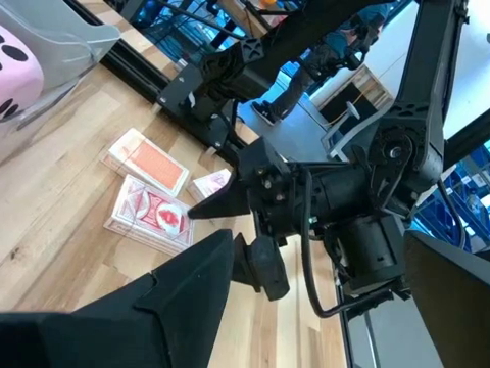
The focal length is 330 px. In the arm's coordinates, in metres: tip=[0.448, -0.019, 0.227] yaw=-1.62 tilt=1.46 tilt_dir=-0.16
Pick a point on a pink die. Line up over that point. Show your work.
Pink die: at (3, 75)
Where the gripper would land: below the image
Gap right in the image ~ -0.180 m
Gap up in the image ~ 0.167 m
Image right, in the arm's axes = (cos(yaw), sin(yaw)) = (cos(-1.62), sin(-1.62)) = (-0.049, -0.999)
Image up, in the arm's axes = (-sin(yaw), cos(yaw)) = (0.999, -0.049)
Move = gap right * image right + gap up * image up = -0.180 * (-0.049, -0.999) + 0.167 * (0.999, -0.049) = (0.176, 0.172) m
Goal = tip + move = (0.448, -0.019) + (0.176, 0.172) = (0.624, 0.153) m
Distance to move = sqrt(0.176**2 + 0.172**2) = 0.246 m
Lined up to begin with (within 0.02 m)? 0.246 >= 0.02, so no
